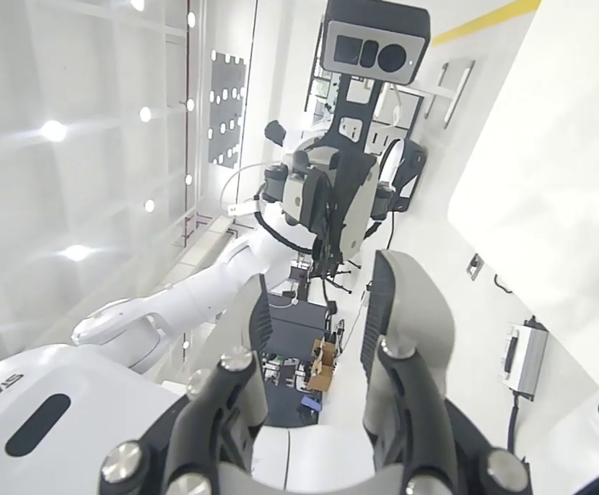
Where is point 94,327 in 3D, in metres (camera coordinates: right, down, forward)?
(-0.317, 0.128, 0.506)

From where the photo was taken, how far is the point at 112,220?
571.4 centimetres

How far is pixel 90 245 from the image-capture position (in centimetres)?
537.6

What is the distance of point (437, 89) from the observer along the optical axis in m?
2.745

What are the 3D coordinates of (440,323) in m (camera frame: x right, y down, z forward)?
(0.041, 0.022, 0.088)

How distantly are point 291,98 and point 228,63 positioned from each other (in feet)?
5.211

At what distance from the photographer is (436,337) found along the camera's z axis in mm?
87

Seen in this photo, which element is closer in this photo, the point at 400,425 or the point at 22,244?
the point at 400,425

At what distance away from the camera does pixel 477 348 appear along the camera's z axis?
1532mm

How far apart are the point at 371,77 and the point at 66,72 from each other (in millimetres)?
5995

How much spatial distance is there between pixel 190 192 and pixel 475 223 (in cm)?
768.0

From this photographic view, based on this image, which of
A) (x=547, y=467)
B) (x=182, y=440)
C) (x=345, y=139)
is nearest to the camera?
(x=182, y=440)

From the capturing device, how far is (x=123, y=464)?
0.216ft

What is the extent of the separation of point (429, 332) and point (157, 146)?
725.7 cm

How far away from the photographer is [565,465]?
58.7 centimetres

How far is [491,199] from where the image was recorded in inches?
21.33

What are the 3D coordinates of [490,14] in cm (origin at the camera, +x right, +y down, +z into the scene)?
(137.2, -164.7, 237.9)

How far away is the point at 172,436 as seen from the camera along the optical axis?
2.75 inches

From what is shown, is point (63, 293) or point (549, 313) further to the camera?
point (63, 293)

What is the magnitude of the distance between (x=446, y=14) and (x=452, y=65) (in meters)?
0.928

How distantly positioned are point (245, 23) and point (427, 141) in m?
5.947

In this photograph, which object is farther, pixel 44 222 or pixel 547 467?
pixel 44 222

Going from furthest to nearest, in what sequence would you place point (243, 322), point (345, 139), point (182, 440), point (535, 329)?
1. point (535, 329)
2. point (345, 139)
3. point (243, 322)
4. point (182, 440)
